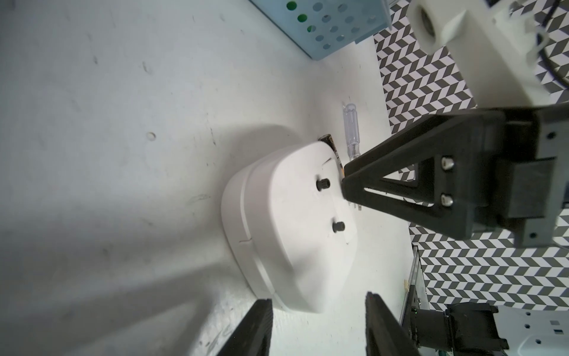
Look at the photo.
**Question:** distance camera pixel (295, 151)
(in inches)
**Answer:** 4

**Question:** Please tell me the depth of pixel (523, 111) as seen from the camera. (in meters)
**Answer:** 0.10

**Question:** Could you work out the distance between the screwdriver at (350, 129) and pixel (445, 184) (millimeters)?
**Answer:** 169

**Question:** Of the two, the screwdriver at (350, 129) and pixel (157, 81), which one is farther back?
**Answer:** screwdriver at (350, 129)

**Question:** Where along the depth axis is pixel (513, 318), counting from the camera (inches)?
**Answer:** 12

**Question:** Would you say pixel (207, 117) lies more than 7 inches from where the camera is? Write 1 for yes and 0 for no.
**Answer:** 0

